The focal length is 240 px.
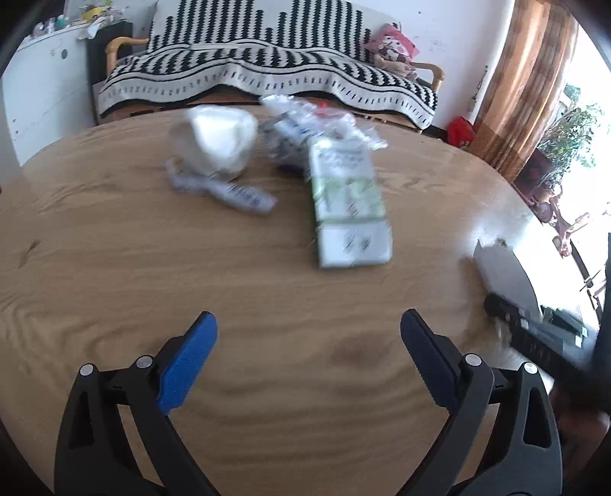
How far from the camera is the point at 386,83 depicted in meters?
0.830

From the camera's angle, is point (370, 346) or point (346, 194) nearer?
point (370, 346)

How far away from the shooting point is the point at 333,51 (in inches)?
40.44

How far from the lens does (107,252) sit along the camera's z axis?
0.438 ft

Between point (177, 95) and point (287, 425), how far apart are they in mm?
1048

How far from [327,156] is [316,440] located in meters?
0.190

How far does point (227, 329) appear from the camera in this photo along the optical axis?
125mm

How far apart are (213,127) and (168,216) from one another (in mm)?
80

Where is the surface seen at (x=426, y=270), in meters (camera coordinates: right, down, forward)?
(0.103, 0.019, 0.183)

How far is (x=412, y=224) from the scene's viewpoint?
0.709ft

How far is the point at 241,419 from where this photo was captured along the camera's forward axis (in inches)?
3.75

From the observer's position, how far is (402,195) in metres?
0.243

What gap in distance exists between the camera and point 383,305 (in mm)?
155

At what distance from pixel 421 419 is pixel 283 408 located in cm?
8.9

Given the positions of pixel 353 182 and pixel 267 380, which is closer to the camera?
pixel 267 380

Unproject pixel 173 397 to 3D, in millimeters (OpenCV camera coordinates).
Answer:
(-45, 50, 58)

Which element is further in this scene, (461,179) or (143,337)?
(461,179)

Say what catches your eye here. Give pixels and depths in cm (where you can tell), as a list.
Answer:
- printed wrapper strip (229,193): 17.8 cm
- wooden table (115,248): 13.7 cm
- crumpled white paper ball (218,141): 16.2 cm
- white cabinet (42,88)
